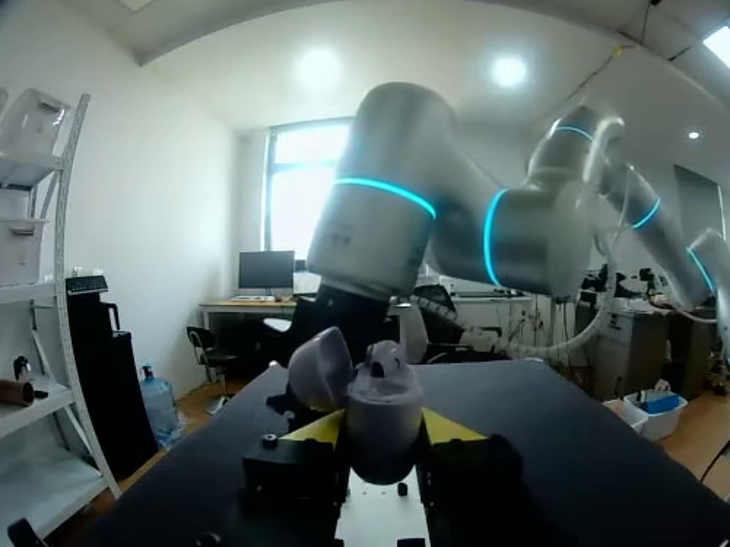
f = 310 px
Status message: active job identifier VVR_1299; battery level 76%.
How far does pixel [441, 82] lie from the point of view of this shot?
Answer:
Maybe 7.5 feet.
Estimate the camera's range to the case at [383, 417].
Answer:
I'd say 0.3 feet.
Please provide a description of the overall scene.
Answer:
The photo shows an indoor workspace with white walls, a bright window and ceiling lights. A large robotic arm with glowing blue rings extends over a dark tabletop, while a gripper in the foreground holds a pale object. Shelving stands on the left, and a desk with a monitor is visible in the background.
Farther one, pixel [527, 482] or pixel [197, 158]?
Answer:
Pixel [197, 158], it's more distant.
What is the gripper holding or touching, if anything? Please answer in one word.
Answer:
Container
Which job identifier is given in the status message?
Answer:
The job identifier is VVR_1299.
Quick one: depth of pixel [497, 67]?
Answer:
Its depth is about 6.3 feet.
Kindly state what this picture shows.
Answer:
The picture shows a gripper with a pale object above a dark table, with a blue-ringed robotic arm and office furniture beyond it.
